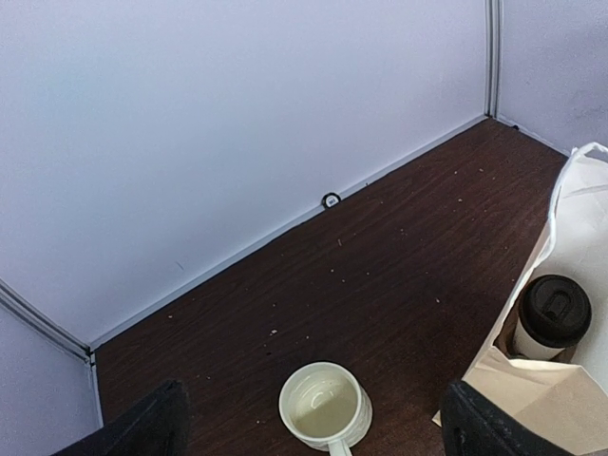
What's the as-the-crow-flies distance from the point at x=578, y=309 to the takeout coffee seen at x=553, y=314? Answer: 0.034 m
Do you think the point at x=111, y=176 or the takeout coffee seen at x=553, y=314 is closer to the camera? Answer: the takeout coffee seen at x=553, y=314
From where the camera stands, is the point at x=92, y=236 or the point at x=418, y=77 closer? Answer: the point at x=92, y=236
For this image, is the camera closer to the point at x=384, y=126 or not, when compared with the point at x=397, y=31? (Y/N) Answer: N
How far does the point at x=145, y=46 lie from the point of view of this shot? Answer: 0.343 m
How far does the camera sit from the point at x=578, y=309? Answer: 0.251 m
